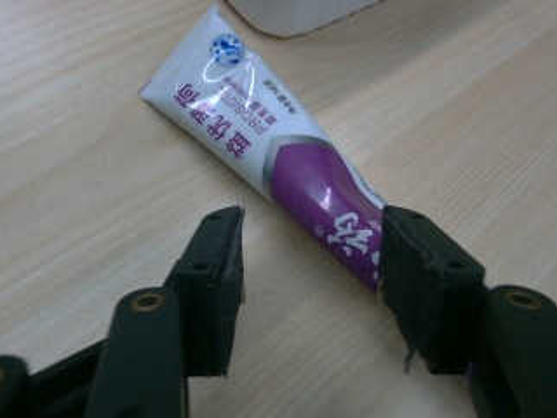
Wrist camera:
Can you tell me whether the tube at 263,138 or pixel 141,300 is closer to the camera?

pixel 141,300

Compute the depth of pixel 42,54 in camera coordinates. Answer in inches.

6.2

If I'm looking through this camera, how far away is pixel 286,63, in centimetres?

17.2

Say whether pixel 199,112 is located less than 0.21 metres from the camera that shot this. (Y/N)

Y

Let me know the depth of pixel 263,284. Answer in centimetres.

13.0

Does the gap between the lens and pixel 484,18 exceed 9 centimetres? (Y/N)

Y

